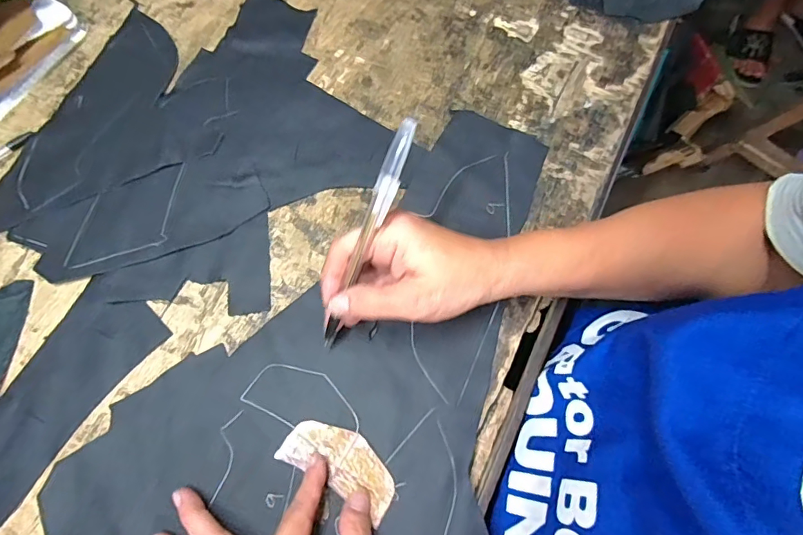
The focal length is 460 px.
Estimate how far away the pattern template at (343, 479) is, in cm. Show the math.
Opposite edges: (292, 429), (393, 499)
Actual size parallel to the image plane ≈ 7.9 cm
Size in pixels = √((393 - 292)² + (499 - 429)²) = 123 px
Depth = focal length · actual size / size in pixels = 460 · 7.9 / 123 = 29.5 cm
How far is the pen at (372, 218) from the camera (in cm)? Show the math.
Opposite edges: (411, 118), (328, 346)
Actual size parallel to the image plane ≈ 14.3 cm
Size in pixels = √((411 - 328)² + (346 - 118)²) = 243 px
Depth = focal length · actual size / size in pixels = 460 · 14.3 / 243 = 27.1 cm
